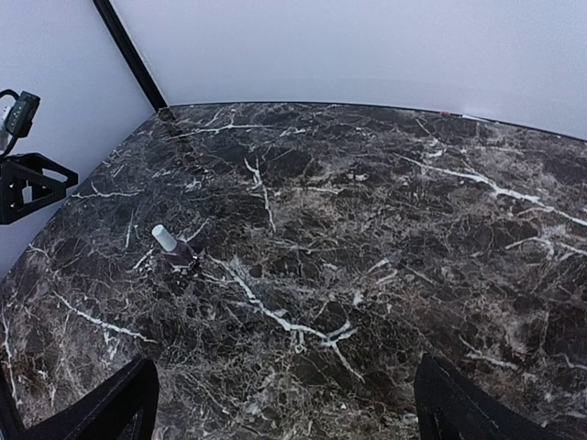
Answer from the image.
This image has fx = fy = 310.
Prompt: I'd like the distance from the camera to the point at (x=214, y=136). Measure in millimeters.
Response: 575 mm

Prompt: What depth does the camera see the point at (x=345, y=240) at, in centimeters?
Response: 32.8 cm

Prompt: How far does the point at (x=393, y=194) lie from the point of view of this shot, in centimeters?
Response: 35.0 cm

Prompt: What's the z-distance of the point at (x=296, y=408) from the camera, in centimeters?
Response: 22.9 cm

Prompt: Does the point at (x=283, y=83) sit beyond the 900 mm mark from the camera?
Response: No

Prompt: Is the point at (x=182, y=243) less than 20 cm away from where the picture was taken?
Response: No

